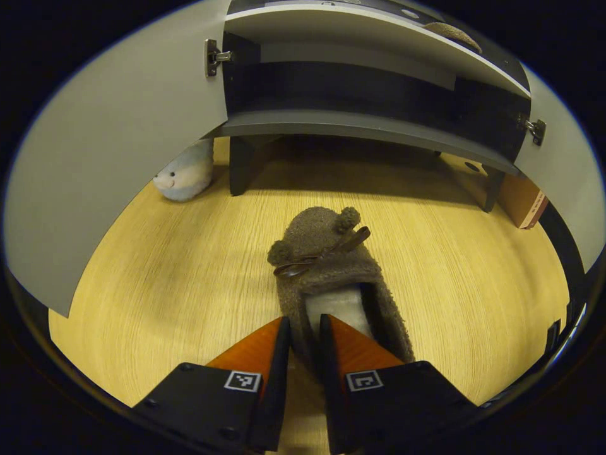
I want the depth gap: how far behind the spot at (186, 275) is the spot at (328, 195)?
9.7 centimetres

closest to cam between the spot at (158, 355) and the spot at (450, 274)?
the spot at (158, 355)

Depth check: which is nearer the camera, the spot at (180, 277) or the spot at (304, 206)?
the spot at (180, 277)

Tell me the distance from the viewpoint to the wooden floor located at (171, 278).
19.1 centimetres

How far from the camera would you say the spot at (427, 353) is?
13.6 centimetres

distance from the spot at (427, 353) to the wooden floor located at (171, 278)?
29.4 centimetres

